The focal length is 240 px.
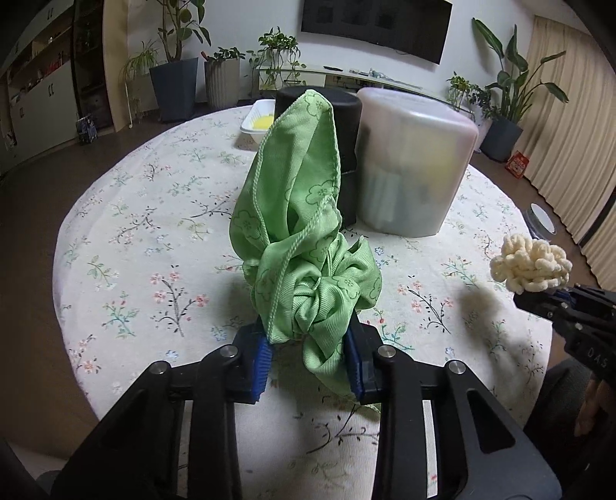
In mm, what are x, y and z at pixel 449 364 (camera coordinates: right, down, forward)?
(49, 40, 63)

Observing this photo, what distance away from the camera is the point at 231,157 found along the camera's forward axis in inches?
11.61

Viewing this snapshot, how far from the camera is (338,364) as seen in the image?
8.7 centimetres

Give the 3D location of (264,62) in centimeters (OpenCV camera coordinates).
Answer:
(-32.4, -141.8, 141.5)

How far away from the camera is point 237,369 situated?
0.071 m

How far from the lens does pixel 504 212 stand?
0.298 metres

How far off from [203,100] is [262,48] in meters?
0.761

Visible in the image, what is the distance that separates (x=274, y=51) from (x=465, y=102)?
1842mm

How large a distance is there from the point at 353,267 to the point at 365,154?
121mm

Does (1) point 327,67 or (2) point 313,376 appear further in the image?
(1) point 327,67

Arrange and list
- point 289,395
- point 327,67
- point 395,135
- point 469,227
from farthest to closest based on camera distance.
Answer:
point 327,67
point 469,227
point 395,135
point 289,395

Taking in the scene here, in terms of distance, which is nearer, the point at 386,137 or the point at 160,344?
the point at 160,344

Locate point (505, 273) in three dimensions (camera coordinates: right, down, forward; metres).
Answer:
(0.148, 0.021, 0.130)

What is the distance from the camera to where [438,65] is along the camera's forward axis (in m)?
1.568

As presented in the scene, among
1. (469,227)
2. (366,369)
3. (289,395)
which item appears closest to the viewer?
(366,369)

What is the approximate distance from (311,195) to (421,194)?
0.470 ft

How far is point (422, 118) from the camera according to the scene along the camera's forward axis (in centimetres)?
14.3

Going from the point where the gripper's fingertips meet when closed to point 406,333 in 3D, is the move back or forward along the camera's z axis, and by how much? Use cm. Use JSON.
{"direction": "forward", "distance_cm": 2.6}

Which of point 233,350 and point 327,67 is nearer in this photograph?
point 233,350

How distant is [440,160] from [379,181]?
0.188ft

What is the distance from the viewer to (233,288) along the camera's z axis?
0.169 meters

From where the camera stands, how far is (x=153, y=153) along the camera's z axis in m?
0.298

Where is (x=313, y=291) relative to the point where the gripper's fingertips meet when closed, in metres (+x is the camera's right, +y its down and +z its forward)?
(0.003, -0.017, -0.039)

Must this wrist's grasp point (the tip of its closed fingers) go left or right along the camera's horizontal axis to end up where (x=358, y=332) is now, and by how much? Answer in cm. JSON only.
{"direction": "right", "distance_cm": 2.1}

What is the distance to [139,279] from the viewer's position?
160mm

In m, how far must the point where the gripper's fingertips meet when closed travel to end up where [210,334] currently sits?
0.070

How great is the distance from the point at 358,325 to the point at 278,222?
0.053 metres
